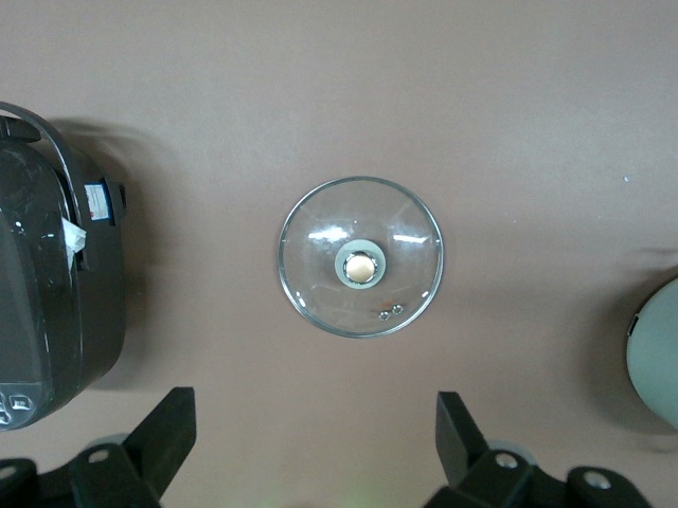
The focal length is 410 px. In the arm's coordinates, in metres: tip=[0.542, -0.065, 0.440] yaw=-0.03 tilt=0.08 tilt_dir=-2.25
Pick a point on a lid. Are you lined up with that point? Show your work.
Lid: at (361, 246)
Where the gripper would land: (348, 261)
Offset right in the image ~ 0.018 m
Offset up in the image ~ 0.019 m
Image right, in the arm's axes = (cos(yaw), sin(yaw)) = (cos(-0.03), sin(-0.03)) = (1.000, -0.030)
Image up, in the arm's axes = (-sin(yaw), cos(yaw)) = (0.030, 1.000)
Move = offset right * image right + offset up * image up = 0.018 * (1.000, -0.030) + 0.019 * (0.030, 1.000) = (0.019, 0.018) m
New position = tip + move = (0.542, -0.065) + (0.019, 0.018) = (0.561, -0.047) m
Length of the move = sqrt(0.019**2 + 0.018**2) = 0.026 m
Lined up (within 0.02 m)? 0.026 >= 0.02, so no
